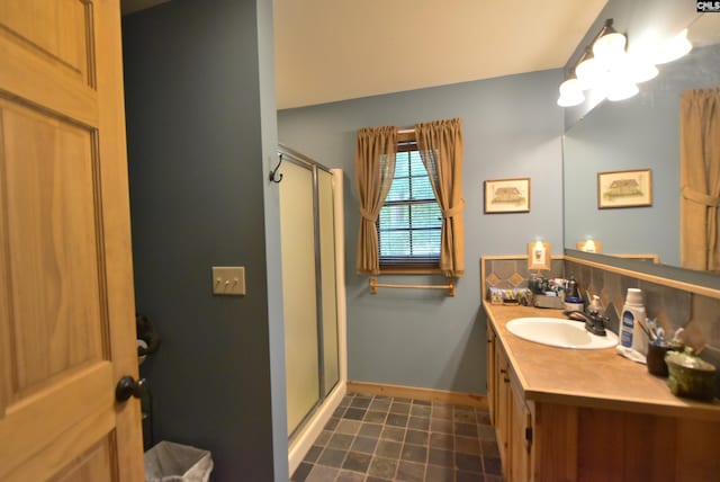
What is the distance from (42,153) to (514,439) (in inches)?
72.8

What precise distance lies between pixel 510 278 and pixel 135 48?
2.62 metres

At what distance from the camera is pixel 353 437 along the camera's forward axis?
1.91m

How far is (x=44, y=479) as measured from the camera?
1.95 ft

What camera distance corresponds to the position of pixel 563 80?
202cm

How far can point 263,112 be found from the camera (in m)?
1.18

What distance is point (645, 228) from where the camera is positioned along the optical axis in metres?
1.24

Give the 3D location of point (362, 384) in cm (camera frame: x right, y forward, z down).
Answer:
(2, 245, 125)

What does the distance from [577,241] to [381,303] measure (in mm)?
1457

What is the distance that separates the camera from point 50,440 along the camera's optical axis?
23.9 inches

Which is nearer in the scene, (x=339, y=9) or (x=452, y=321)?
(x=339, y=9)

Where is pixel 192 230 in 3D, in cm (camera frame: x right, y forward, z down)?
(-75, 127, -5)

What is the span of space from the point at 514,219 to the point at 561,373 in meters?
1.37

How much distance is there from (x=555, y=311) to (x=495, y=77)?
172cm

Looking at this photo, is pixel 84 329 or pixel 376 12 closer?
pixel 84 329

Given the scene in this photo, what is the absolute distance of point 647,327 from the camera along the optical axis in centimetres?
111

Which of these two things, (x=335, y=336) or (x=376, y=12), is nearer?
(x=376, y=12)

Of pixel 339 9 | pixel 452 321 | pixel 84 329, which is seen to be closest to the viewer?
pixel 84 329

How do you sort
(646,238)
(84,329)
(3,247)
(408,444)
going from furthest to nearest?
1. (408,444)
2. (646,238)
3. (84,329)
4. (3,247)

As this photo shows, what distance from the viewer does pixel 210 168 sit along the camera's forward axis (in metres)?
1.23

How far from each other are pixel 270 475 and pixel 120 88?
1560mm

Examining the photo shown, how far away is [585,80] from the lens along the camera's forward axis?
159 centimetres

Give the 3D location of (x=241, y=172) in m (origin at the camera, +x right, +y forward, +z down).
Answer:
(-0.50, 1.20, -0.29)
